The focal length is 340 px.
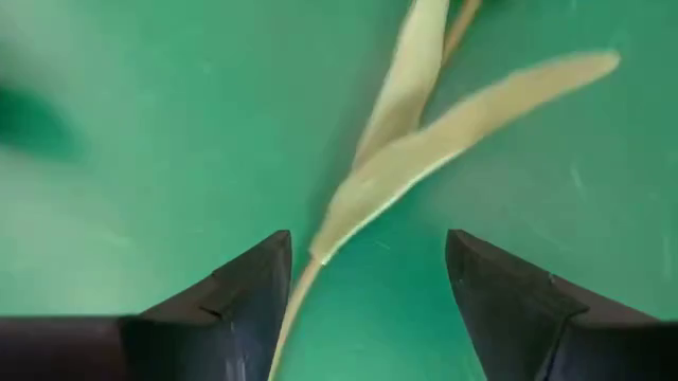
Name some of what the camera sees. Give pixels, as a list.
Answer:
- stem [295, 301]

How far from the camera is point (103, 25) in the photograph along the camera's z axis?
0.509 feet

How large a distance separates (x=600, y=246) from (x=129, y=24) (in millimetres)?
209

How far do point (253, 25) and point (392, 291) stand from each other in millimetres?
120

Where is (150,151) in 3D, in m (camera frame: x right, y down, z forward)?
(-0.080, -0.016, 0.145)

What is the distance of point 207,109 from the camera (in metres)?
0.143

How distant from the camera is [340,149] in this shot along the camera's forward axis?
0.434 ft

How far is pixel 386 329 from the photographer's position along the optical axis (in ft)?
0.414

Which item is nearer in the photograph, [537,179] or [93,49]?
[537,179]

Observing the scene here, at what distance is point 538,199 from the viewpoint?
120 millimetres

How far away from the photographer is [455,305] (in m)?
0.123

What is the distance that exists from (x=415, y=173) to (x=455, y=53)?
0.050 metres

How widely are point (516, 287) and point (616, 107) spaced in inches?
3.55

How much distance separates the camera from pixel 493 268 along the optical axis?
0.261ft

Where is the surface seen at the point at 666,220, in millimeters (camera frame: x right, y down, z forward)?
(109, 11, 113)

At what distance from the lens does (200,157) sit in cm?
14.2

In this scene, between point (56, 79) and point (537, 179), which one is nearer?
point (537, 179)
